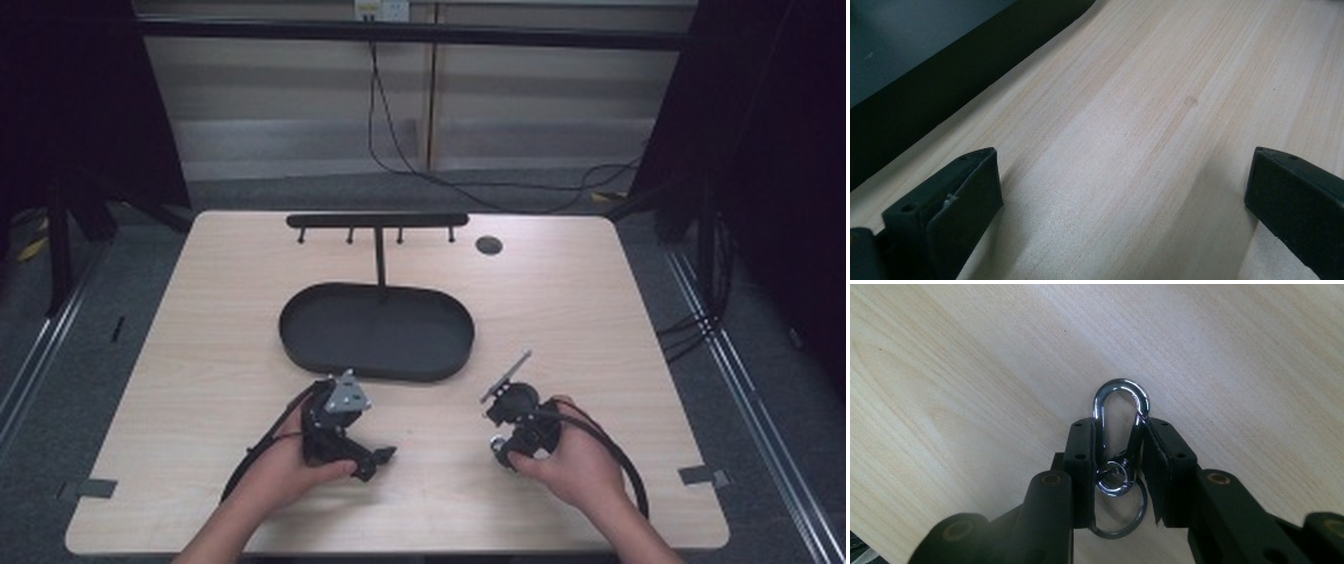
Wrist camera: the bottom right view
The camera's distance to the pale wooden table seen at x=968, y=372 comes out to 0.110 m.
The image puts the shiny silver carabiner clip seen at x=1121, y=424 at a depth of 0.100 m.
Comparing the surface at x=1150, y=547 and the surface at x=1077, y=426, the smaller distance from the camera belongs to the surface at x=1077, y=426.
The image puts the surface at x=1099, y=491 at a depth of 0.107 m.
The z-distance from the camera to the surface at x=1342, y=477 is 0.112 m.
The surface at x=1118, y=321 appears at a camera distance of 0.106 m.
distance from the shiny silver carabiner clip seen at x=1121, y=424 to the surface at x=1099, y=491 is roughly 0.030 m
